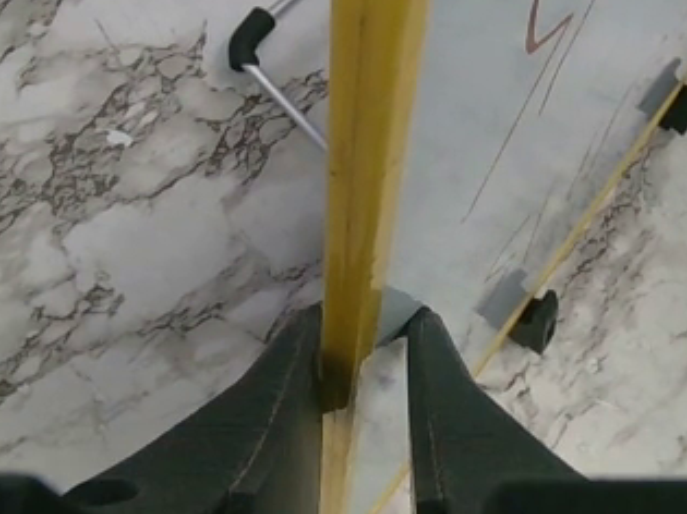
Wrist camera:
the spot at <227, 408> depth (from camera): 10.2 centimeters
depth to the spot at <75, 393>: 28.8 centimeters
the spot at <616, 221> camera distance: 38.6 centimeters
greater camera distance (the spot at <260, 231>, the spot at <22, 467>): The spot at <260, 231>
